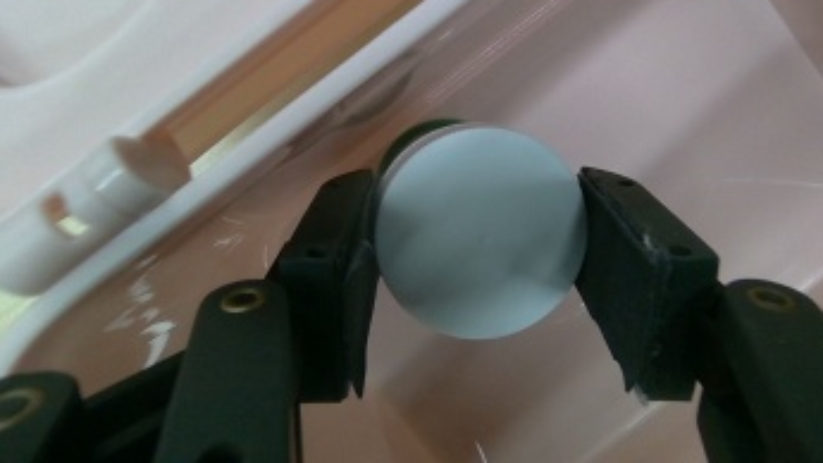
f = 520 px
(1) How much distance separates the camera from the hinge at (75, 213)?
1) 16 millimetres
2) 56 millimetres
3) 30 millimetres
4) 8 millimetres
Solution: 2)
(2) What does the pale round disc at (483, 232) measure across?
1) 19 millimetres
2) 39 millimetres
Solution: 2)
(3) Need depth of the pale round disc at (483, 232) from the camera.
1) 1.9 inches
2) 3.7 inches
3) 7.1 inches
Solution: 2)
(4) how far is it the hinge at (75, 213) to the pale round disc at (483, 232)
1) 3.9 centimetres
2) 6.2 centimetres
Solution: 2)
